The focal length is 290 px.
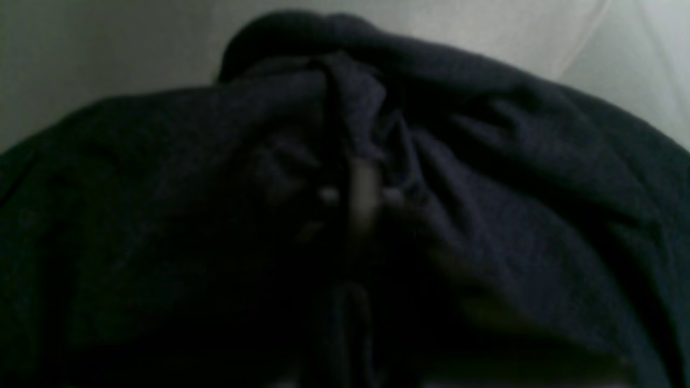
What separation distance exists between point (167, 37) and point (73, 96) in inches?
1.88

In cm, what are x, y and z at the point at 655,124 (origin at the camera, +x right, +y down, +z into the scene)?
(20.0, -4.7, 18.8)

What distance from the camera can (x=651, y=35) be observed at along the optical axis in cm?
19.9

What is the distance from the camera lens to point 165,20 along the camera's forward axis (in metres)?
0.14

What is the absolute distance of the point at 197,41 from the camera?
13.7 cm

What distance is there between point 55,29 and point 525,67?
0.24 m

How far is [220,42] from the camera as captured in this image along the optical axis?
139 millimetres

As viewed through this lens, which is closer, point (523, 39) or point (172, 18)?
point (172, 18)

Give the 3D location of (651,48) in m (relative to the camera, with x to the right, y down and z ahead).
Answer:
(0.208, -0.102, 0.197)

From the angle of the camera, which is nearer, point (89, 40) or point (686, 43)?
point (89, 40)

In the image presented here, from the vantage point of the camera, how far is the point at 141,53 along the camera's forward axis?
0.432ft

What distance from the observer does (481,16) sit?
6.67 inches

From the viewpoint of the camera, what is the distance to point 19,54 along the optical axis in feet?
0.40

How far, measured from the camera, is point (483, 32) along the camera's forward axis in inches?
6.63

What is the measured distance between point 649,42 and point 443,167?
0.637 feet

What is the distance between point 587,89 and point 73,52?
27.3 centimetres

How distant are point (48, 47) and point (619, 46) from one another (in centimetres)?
31.8

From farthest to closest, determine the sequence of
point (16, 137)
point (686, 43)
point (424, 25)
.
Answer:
1. point (686, 43)
2. point (424, 25)
3. point (16, 137)

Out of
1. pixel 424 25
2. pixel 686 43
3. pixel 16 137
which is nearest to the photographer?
pixel 16 137

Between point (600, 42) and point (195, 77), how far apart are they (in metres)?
0.24

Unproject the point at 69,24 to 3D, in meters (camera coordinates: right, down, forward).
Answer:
(-0.125, -0.076, 0.127)

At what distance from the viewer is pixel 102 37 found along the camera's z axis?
0.13 m
